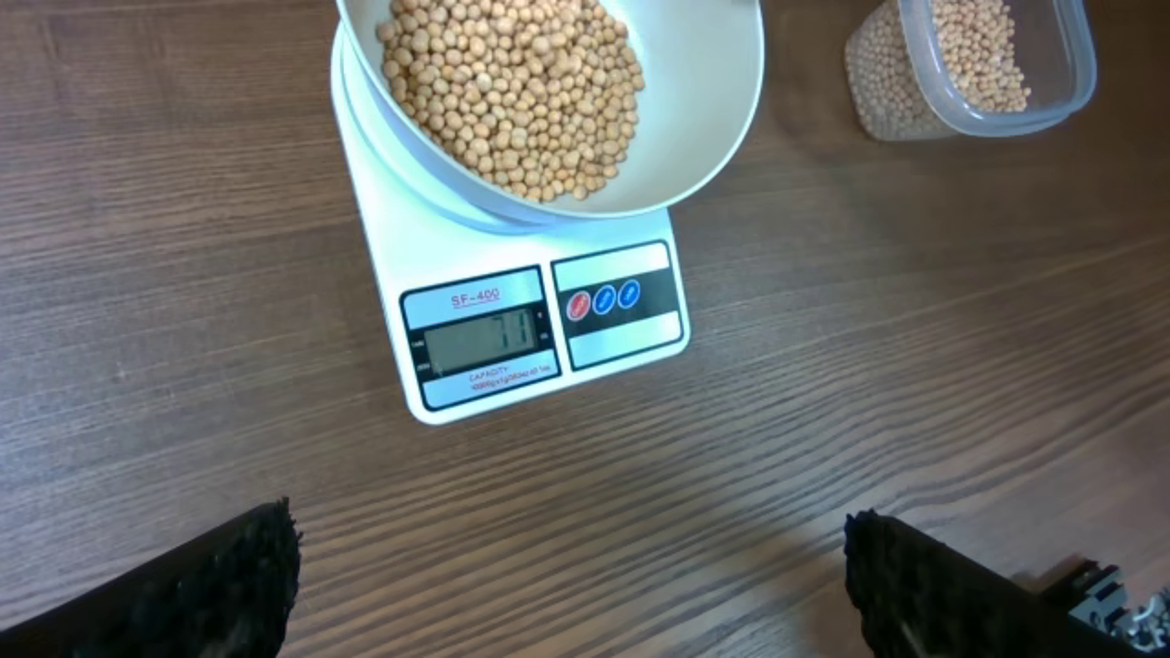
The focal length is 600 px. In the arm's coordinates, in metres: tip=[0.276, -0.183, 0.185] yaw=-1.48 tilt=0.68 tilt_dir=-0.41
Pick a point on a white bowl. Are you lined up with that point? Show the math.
White bowl: pixel (697, 37)
Going straight down, the gripper lands at: (431, 451)
Gap right in the image ~ 0.101 m
Gap up in the image ~ 0.190 m
Image right, in the arm's axes = (cos(yaw), sin(yaw)) = (cos(-1.48), sin(-1.48)) = (0.091, -0.996)
Image up, in the arm's axes = (-sin(yaw), cos(yaw)) = (0.996, 0.091)
Move = gap right * image right + gap up * image up = 0.101 * (0.091, -0.996) + 0.190 * (0.996, 0.091) = (0.198, -0.083) m
Goal = tip + move = (0.276, -0.183) + (0.198, -0.083) = (0.474, -0.266) m
Distance to move = sqrt(0.198**2 + (-0.083)**2) = 0.215 m
Lined up (within 0.02 m)? 0.215 >= 0.02, so no
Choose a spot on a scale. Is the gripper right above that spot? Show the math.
Scale: pixel (534, 307)
Going straight down, the gripper lands at: (431, 451)
Gap right in the image ~ 0.043 m
Gap up in the image ~ 0.068 m
Image right, in the arm's axes = (cos(yaw), sin(yaw)) = (cos(-1.48), sin(-1.48)) = (0.091, -0.996)
Image up, in the arm's axes = (-sin(yaw), cos(yaw)) = (0.996, 0.091)
Move = gap right * image right + gap up * image up = 0.043 * (0.091, -0.996) + 0.068 * (0.996, 0.091) = (0.072, -0.037) m
Goal = tip + move = (0.276, -0.183) + (0.072, -0.037) = (0.348, -0.220) m
Distance to move = sqrt(0.072**2 + (-0.037)**2) = 0.081 m
Lined up (within 0.02 m)? 0.081 >= 0.02, so no
